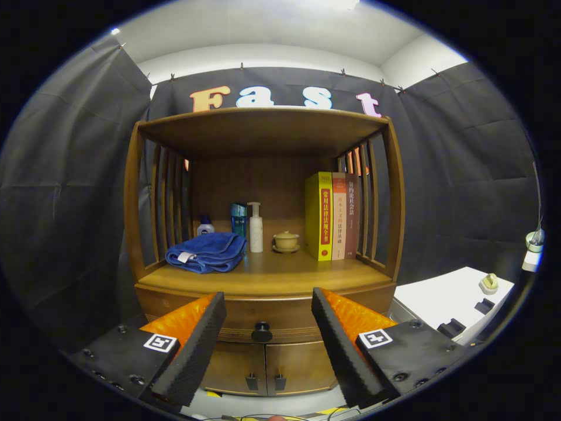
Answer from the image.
Prompt: Give the depth of the white pump bottle at pixel (255, 228) relative to the camera.
Response: 63.8 cm

Prompt: Give the depth of the lidded cup at pixel (286, 240) relative to the camera.
Response: 61.2 cm

Prompt: Give the depth of the small bottle at pixel (205, 225) relative to the camera.
Response: 60.6 cm

Prompt: Give the depth of the wooden cabinet at pixel (263, 280) relative to the camera.
Response: 38.2 cm

Prompt: Give the depth of the round black knob at pixel (261, 332) relative to the camera.
Response: 28.3 cm

Prompt: Give the depth of point (293, 249) relative to the camera.
Response: 62.6 cm

Prompt: how far between the folded blue towel at pixel (207, 251) and the small bottle at pixel (205, 225)
Response: 20.2 cm

